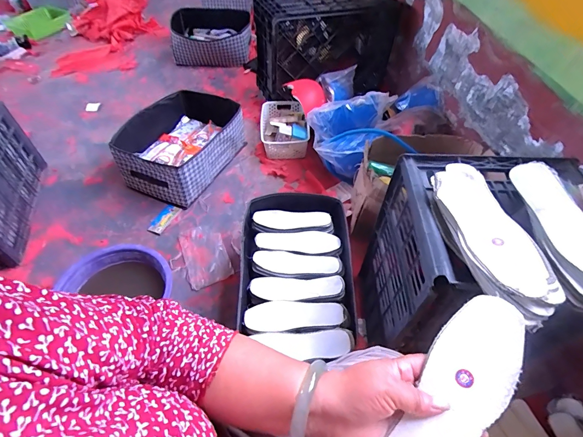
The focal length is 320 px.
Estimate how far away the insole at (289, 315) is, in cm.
72.4
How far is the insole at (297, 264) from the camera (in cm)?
83.7
